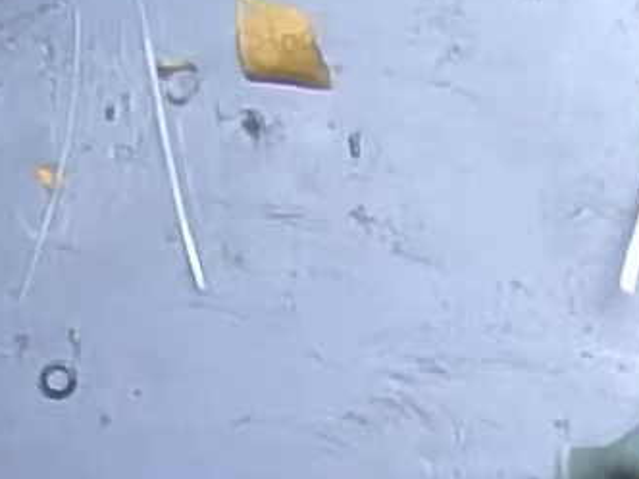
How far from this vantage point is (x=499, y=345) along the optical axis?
438 mm

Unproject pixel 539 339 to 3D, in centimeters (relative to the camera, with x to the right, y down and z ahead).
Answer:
(7.4, 3.4, 43.8)

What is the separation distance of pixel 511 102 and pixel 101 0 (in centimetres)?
15.1

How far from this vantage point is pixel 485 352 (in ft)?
1.44

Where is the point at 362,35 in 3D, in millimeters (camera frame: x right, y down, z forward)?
(16, -73, 466)

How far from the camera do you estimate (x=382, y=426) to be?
428 mm

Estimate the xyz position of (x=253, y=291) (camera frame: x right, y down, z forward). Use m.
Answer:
(-0.022, 0.017, 0.440)

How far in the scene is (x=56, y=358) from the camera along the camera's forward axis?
432 millimetres

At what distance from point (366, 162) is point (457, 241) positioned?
42mm

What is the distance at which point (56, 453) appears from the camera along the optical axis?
1.388ft

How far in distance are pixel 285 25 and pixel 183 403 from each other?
0.445 ft

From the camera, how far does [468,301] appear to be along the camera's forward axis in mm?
442

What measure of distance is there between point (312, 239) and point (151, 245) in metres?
0.06

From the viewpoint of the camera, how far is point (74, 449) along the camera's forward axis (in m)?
0.42

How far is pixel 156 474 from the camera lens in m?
0.42

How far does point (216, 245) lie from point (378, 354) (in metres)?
0.07

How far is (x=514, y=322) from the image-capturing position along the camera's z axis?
0.44m

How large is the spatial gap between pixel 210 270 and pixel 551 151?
12.6 centimetres
